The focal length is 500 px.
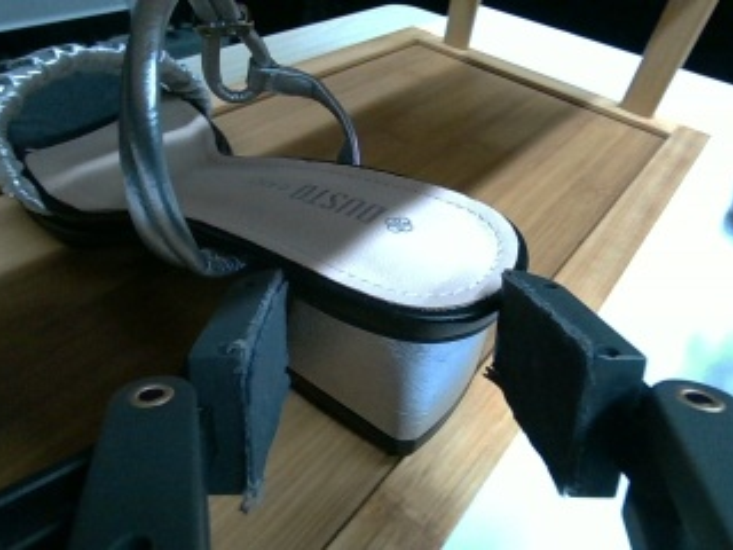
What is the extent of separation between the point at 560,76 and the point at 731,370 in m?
0.262

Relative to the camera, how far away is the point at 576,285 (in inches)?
7.79

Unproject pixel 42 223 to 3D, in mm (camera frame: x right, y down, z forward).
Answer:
(-123, -20, 183)

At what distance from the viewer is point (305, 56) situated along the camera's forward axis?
13.82 inches

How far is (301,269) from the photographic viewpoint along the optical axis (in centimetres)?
10.1

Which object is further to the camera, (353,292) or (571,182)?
(571,182)

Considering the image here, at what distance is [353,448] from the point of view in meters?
0.143

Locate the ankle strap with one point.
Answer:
[147, 150]

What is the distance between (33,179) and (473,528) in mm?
190

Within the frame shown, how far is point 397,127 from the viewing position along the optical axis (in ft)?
0.942

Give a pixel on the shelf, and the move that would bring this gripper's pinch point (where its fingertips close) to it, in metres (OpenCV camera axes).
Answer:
(530, 150), offset (0.087, -0.078, 0.171)

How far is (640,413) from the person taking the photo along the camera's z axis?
6.9 cm

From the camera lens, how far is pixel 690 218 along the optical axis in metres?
0.258

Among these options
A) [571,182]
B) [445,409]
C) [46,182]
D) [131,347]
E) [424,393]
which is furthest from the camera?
[571,182]

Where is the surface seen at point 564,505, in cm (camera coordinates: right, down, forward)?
(5.6, 6.5, 14.3)

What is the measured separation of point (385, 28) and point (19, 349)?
0.365 m

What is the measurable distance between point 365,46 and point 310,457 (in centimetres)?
31.1

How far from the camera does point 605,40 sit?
0.490 meters

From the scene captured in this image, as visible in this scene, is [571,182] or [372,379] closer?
[372,379]
